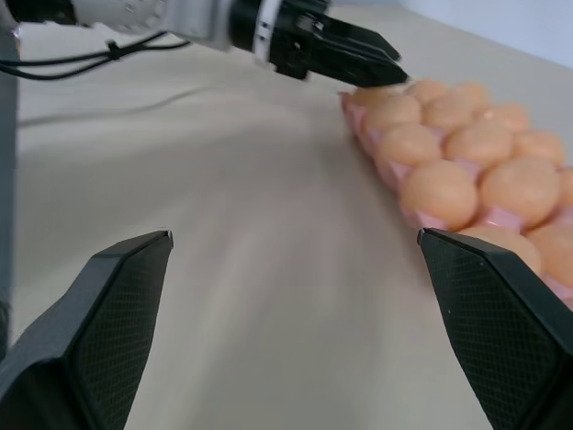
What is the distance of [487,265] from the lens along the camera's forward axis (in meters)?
0.073

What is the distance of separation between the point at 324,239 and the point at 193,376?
0.115 m

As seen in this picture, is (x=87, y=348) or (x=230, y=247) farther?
(x=230, y=247)

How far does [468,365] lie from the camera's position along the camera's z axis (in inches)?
3.08

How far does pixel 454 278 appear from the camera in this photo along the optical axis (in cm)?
8.6

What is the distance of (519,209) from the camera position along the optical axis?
0.677 ft

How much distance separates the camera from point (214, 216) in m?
0.244

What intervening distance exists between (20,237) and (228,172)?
0.145 metres

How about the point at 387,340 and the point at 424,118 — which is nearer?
the point at 387,340

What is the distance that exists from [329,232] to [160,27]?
188 millimetres

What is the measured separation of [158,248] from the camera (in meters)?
0.092

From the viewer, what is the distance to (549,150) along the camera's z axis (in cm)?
24.1

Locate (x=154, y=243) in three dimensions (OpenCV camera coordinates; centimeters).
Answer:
(-3.3, 0.7, 9.0)

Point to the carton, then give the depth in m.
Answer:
(422, 218), 0.205 m

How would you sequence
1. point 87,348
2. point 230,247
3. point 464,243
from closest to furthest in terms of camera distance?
point 87,348, point 464,243, point 230,247

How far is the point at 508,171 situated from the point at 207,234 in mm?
185

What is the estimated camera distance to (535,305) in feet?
0.205

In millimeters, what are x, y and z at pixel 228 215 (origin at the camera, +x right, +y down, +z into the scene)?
(-40, 0, 247)
